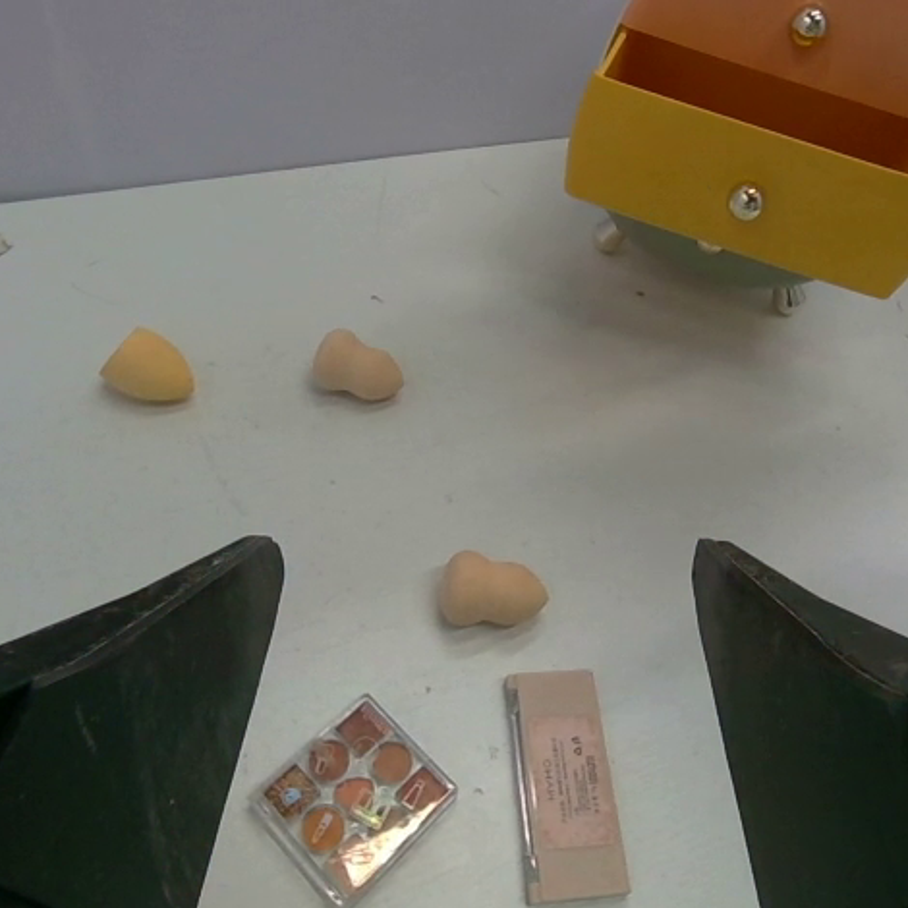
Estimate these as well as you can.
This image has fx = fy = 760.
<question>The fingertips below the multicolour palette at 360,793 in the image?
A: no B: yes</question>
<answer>A</answer>
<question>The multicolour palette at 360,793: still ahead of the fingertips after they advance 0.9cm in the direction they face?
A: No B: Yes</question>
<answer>B</answer>
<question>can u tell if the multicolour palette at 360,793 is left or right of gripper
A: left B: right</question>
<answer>A</answer>
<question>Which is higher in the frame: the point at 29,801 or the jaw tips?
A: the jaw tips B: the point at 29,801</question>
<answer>A</answer>
